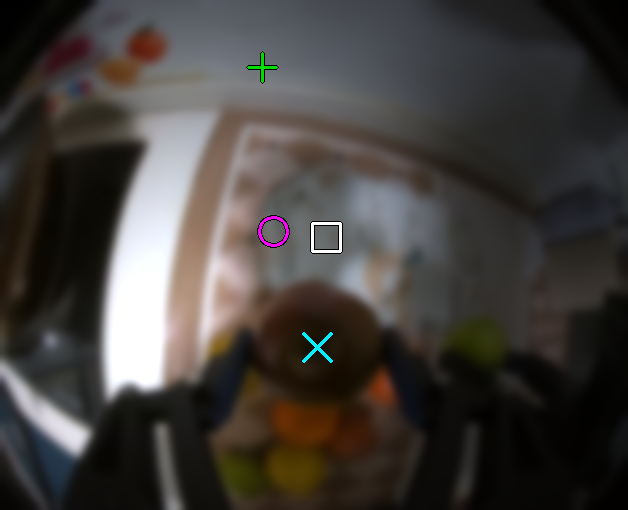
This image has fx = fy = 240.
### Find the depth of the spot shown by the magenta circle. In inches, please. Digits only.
9

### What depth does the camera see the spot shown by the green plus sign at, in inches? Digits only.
8

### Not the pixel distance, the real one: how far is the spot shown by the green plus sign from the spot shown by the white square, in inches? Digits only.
9

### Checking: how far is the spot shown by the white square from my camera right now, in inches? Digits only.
10

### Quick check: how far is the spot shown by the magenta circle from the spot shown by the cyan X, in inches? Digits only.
6

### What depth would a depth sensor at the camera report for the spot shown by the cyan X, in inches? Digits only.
4

